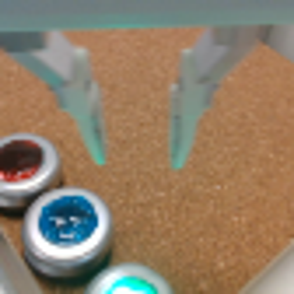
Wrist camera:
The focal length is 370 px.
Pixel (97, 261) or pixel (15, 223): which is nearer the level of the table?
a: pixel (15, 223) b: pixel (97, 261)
a
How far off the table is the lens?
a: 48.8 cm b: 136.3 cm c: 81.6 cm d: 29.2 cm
d
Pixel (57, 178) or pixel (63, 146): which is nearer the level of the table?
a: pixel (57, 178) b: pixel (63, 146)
b
